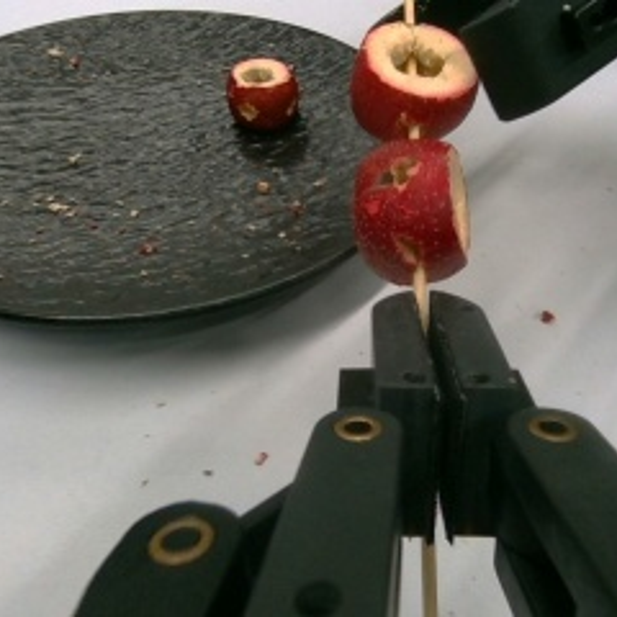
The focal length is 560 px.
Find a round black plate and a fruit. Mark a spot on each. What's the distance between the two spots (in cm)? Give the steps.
Round black plate: at (50, 173), depth ≈ 20.8 cm
Fruit: at (415, 78), depth ≈ 10.7 cm
Gap across the image ≈ 12.8 cm
Depth gap = 20.8 − 10.7 = 10.1 cm
Total distance = √(gap across the image² + depth gap²) = √(12.8² + 10.1²) = 16.3 cm
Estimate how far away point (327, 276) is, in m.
0.199
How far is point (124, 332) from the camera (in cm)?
17.5
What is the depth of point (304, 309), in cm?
18.8
